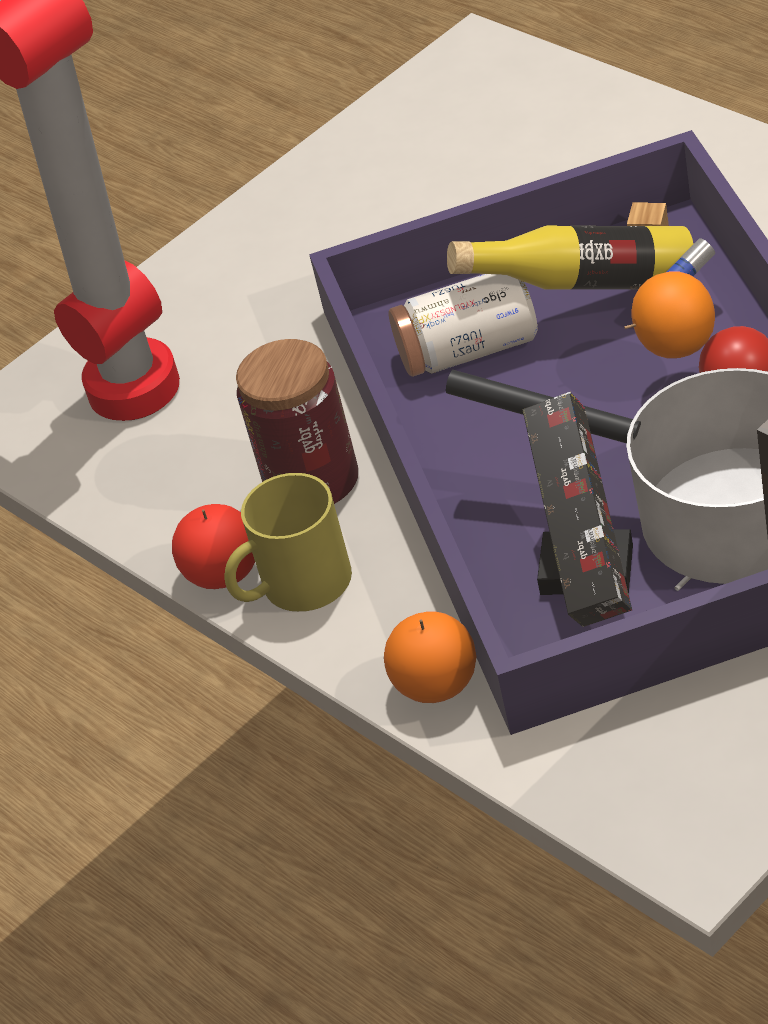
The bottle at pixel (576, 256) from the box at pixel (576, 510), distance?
about 0.34 meters

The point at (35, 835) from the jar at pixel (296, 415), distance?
about 1.11 meters

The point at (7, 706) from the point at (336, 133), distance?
about 1.00 meters

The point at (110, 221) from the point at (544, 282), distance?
about 0.41 meters

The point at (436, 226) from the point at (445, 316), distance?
about 0.14 meters

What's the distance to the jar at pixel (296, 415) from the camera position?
about 2.15 meters

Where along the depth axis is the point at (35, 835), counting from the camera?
about 3.08 meters

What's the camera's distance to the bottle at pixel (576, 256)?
about 2.28 meters

